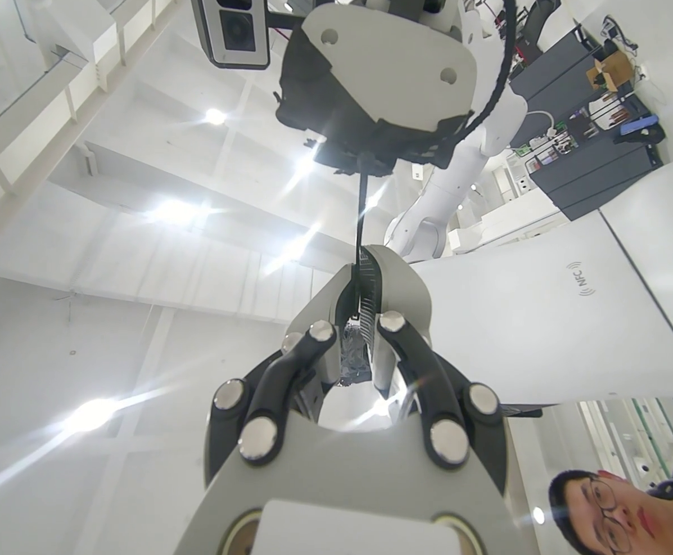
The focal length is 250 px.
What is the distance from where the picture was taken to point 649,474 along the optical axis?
3624 millimetres

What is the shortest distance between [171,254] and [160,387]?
219.3cm

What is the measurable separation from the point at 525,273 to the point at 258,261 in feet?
18.466

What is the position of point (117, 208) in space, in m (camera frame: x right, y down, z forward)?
(-3.790, -1.224, 4.637)

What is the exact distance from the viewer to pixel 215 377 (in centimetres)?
458.9

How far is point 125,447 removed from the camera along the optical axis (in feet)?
12.689

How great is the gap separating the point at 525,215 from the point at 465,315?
6582mm

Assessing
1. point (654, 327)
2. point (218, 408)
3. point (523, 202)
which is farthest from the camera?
point (523, 202)

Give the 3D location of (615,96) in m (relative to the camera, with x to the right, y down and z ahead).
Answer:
(4.163, -2.687, 3.213)

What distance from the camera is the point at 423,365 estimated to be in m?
0.074

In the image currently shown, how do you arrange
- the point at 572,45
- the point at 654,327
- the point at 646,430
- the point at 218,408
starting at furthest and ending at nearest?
the point at 646,430 > the point at 572,45 > the point at 654,327 > the point at 218,408

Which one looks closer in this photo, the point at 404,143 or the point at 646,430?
the point at 404,143

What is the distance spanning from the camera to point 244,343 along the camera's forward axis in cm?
500.4

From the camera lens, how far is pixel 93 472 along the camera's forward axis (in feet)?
12.012

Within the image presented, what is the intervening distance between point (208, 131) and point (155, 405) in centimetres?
524.5

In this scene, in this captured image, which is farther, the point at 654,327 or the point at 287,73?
the point at 654,327

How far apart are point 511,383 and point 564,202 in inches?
213.77

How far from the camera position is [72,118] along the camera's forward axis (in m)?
4.215

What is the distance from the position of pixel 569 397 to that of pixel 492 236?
666.1 cm

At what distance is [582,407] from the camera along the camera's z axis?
14.663 ft

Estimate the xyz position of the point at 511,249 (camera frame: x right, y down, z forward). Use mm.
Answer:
(235, -38, 313)

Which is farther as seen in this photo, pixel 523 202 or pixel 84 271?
pixel 523 202

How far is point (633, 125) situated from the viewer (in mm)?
3221
